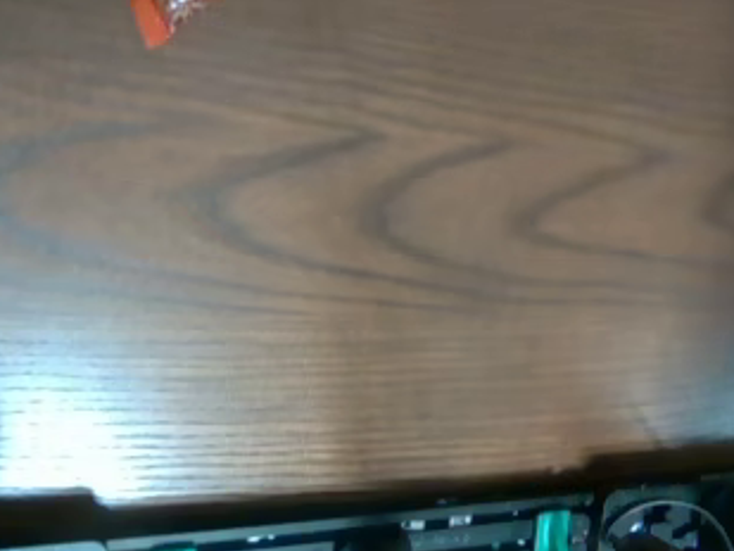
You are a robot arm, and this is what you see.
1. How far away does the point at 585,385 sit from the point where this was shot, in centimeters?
~50.7 centimeters
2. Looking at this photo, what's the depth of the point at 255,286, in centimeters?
~40.1 centimeters
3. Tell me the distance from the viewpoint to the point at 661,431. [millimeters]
~541 millimeters
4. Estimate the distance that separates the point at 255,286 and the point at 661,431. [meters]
~0.301 meters
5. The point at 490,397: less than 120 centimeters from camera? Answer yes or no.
yes
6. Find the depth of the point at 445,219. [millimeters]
~445 millimeters
